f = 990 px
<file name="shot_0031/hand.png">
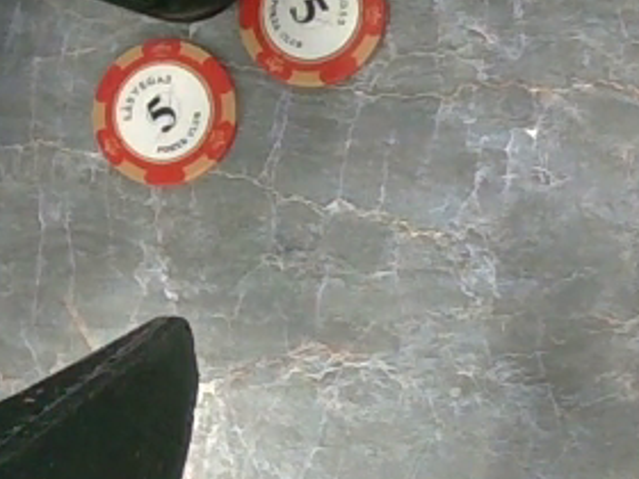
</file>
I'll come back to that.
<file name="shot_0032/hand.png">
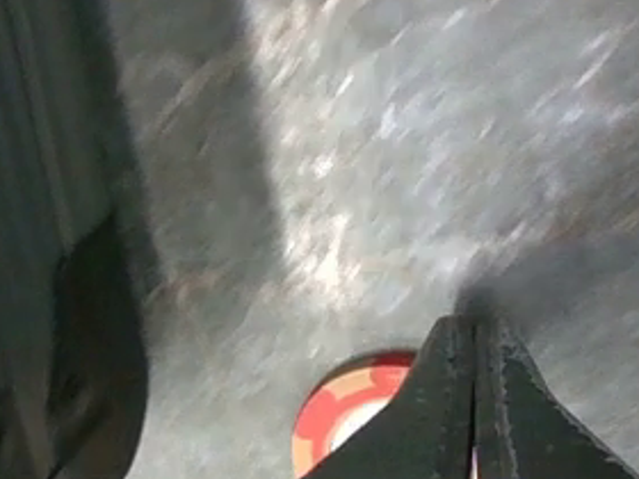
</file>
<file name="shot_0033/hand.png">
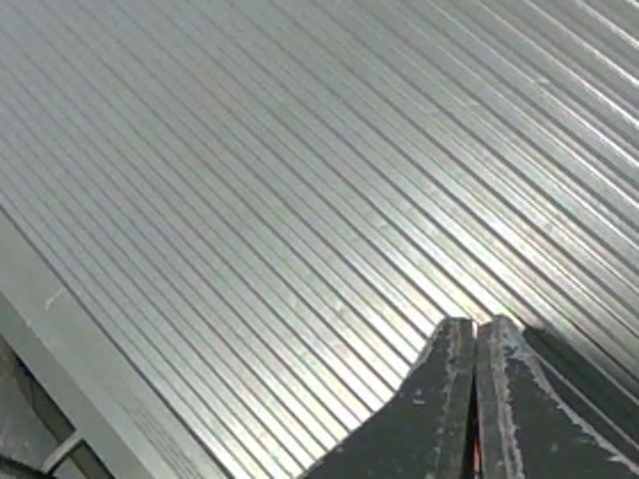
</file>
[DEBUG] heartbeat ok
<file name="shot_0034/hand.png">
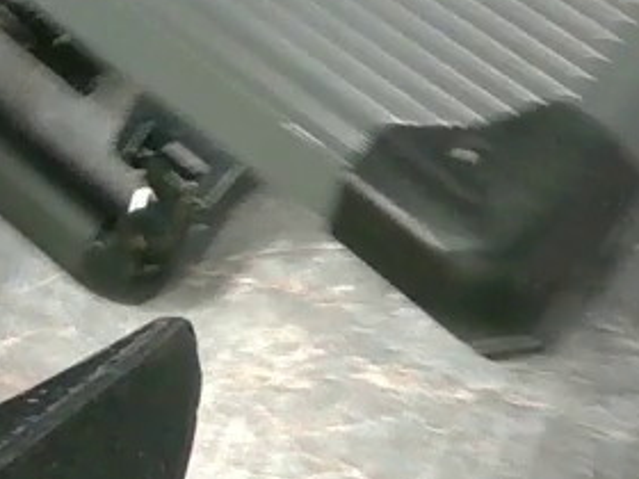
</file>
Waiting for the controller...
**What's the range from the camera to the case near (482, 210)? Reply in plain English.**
Looks like 187 mm.

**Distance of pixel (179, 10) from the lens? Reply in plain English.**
Pixel (179, 10) sits about 218 mm away.

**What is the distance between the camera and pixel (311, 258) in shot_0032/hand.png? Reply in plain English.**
About 154 mm.

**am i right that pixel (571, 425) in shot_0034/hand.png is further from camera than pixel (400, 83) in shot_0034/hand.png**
Yes.

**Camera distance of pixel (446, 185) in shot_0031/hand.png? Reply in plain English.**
Looks like 259 mm.

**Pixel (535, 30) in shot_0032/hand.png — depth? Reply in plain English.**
The camera is 129 mm from pixel (535, 30) in shot_0032/hand.png.

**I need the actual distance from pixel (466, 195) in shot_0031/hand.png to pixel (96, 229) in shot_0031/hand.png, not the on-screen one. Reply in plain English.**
They're about 101 mm apart.

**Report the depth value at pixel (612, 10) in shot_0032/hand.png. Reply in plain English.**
About 124 mm.

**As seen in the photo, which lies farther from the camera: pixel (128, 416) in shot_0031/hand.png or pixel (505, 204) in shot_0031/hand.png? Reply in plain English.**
Pixel (505, 204) in shot_0031/hand.png, it's more distant.

